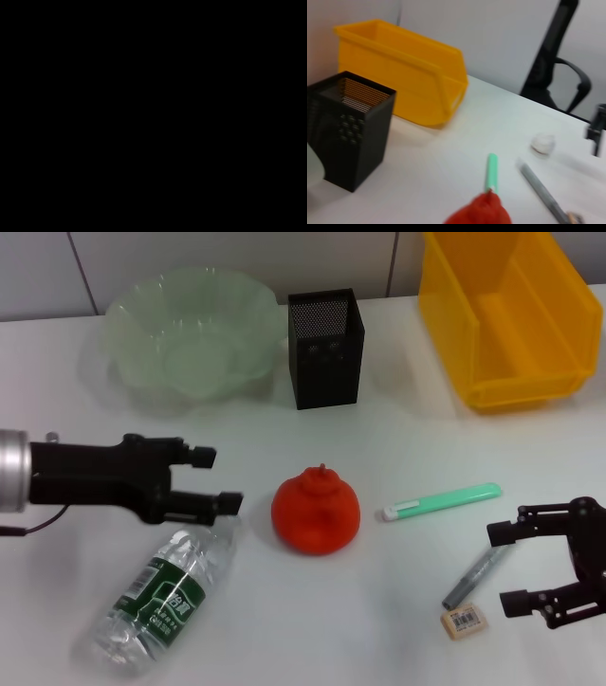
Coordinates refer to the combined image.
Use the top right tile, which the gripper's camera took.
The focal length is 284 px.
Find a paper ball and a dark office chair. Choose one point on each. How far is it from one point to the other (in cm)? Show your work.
Paper ball: at (543, 143), depth ≈ 52.7 cm
Dark office chair: at (543, 68), depth ≈ 177.1 cm
Gap across the image ≈ 51.2 cm
Depth gap = 177.1 - 52.7 = 124.4 cm
Distance = √(gap across the image² + depth gap²) = √(51.2² + 124.4²) = 134.5 cm
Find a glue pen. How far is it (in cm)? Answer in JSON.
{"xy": [540, 191], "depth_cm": 42.1}
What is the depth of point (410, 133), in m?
0.470
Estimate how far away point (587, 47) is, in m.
2.375
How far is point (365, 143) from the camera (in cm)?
31.0
